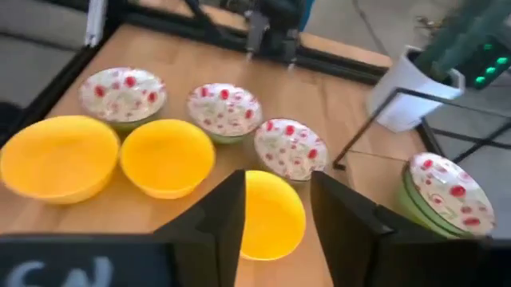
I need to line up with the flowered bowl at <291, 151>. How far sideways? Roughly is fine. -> Right: 56 millimetres.
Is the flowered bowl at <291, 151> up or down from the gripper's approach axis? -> Down.
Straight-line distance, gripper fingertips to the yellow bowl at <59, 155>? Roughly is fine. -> About 383 millimetres.
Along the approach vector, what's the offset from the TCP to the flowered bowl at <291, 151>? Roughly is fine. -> About 331 millimetres.
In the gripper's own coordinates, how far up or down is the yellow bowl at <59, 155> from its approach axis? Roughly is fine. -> Down: 91 millimetres.
